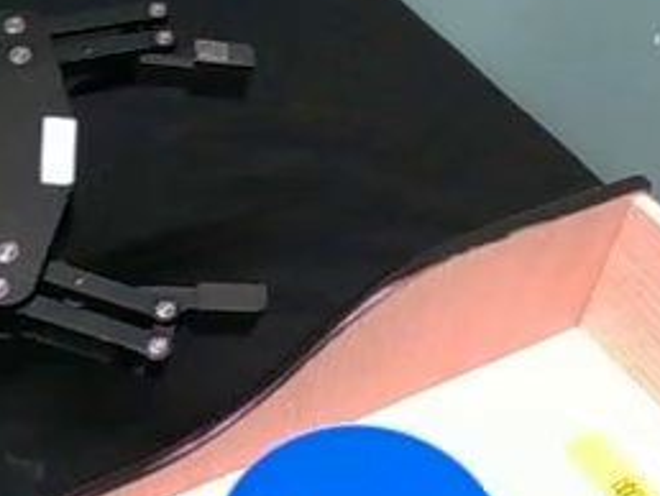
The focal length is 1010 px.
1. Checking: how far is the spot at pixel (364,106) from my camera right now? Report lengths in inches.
21.7 inches.
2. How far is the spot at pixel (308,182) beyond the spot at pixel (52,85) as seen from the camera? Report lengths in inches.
8.7 inches.
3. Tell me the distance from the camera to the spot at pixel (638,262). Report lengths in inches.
11.3 inches.
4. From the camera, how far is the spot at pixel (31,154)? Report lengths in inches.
10.4 inches.
